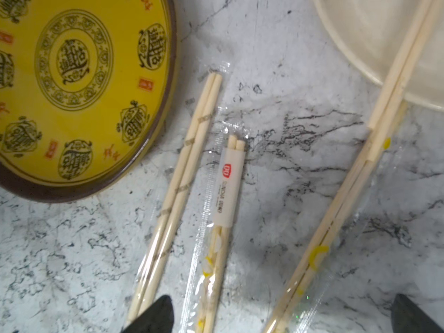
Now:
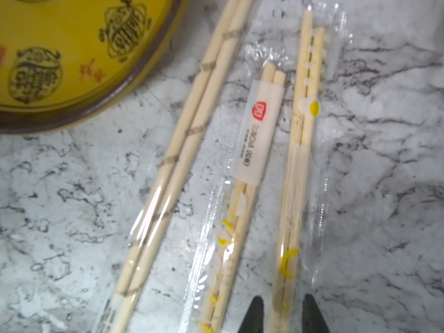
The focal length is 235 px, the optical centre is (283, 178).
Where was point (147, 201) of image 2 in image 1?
[149, 244]
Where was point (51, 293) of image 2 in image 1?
[81, 323]
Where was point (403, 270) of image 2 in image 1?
[356, 293]
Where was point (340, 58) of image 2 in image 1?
[284, 125]
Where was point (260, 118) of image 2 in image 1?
[227, 176]
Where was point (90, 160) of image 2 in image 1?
[110, 215]
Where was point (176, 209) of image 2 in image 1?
[172, 250]
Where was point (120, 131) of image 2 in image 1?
[131, 192]
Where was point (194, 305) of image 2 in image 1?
[187, 330]
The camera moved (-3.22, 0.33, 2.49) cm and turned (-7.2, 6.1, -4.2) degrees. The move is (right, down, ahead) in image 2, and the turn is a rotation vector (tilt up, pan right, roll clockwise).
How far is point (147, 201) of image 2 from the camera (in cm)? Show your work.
Same point in image 1: (149, 244)
Lens distortion: small
With the camera's turn undone = (149, 244) rotated by (7.2, -6.1, 4.2) degrees = (114, 205)
Disparity in x = 114 − 147 = -33 px
Pixels from centre = 114 − 283 = -169 px
Depth = (focal length × move right − pixels from centre × move ahead) / disparity = (235 × (-3.22) − (-169) × 2.49) / (-33) = (-756.7 − (-420.81)) / (-33) = -335.89 / (-33) = 10.2 cm
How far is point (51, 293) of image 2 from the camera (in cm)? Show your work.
Same point in image 1: (81, 323)
Lens distortion: small, but non-square pixels can throw off triangulation
Estimated depth ≈ 11.7 cm
